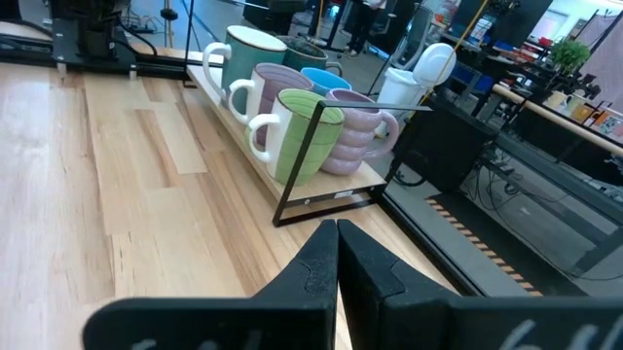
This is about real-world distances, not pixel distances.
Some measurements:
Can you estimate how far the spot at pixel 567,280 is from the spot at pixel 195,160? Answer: 257.7 cm
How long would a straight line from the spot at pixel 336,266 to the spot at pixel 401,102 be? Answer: 276.0 cm
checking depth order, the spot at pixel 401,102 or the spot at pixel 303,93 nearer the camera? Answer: the spot at pixel 303,93
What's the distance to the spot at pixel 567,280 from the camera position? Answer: 206.9 cm
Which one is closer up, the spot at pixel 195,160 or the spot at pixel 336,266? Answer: the spot at pixel 336,266
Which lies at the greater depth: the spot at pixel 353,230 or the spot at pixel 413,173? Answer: the spot at pixel 413,173
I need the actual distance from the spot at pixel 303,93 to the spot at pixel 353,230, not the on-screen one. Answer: 33.2 cm
